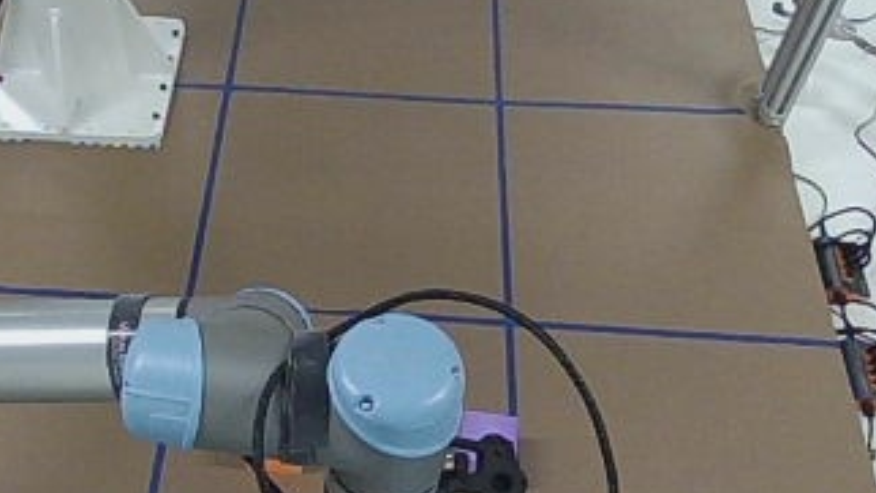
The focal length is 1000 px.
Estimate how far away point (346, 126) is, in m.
1.442
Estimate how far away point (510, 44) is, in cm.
154.0
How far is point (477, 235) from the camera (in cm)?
131.6
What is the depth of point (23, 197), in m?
1.353
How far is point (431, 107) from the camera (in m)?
1.455
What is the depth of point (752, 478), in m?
1.115
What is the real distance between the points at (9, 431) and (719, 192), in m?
0.971
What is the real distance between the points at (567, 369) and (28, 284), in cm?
67.4
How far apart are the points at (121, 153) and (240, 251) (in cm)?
24.7
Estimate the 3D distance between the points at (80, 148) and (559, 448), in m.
0.767
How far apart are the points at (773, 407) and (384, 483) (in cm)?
75.7
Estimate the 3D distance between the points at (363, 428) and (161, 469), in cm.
61.6
